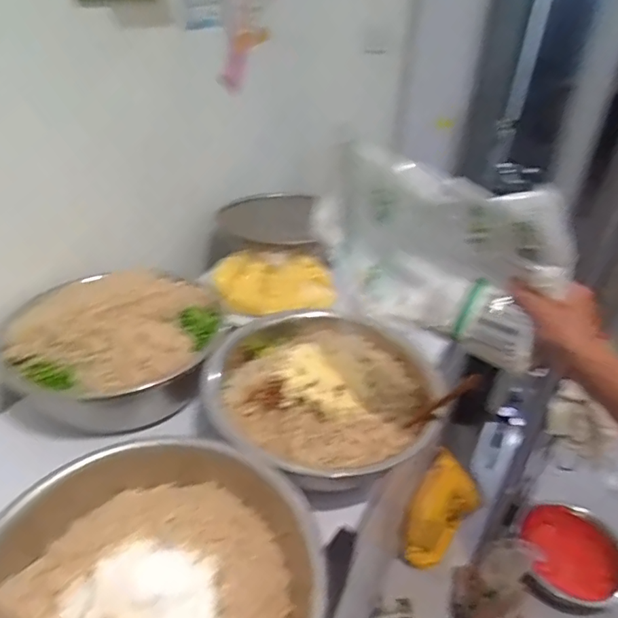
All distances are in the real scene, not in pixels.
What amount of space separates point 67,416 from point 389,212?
60.7cm

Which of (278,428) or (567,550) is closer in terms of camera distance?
(278,428)

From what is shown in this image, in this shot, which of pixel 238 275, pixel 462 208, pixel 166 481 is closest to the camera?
pixel 462 208

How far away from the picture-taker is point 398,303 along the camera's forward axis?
2.150ft

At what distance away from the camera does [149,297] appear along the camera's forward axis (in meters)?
0.904

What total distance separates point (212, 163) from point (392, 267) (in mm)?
1079

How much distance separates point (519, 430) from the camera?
203.1 cm

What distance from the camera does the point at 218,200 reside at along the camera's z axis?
64.53 inches

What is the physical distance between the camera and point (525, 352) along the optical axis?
1.881 ft

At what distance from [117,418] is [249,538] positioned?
0.327 metres

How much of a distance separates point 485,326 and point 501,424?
1.633m

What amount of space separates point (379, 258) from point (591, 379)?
0.919 feet

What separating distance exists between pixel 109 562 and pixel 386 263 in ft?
1.595

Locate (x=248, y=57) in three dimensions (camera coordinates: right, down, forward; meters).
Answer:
(-0.166, -0.688, 1.394)

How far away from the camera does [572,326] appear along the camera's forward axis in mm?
548

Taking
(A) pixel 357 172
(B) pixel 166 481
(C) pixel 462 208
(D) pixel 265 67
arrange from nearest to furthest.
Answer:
1. (C) pixel 462 208
2. (A) pixel 357 172
3. (B) pixel 166 481
4. (D) pixel 265 67

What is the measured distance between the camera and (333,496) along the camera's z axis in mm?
743

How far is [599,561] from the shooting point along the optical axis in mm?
1552

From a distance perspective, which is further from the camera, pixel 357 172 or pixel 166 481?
pixel 166 481

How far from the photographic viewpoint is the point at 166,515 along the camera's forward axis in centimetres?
66.1

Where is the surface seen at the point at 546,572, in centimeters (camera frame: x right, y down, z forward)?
(72.7, 80.6, 156.0)

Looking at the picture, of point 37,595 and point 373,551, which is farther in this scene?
point 373,551

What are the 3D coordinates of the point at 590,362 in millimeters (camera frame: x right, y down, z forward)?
(294, 56, 533)
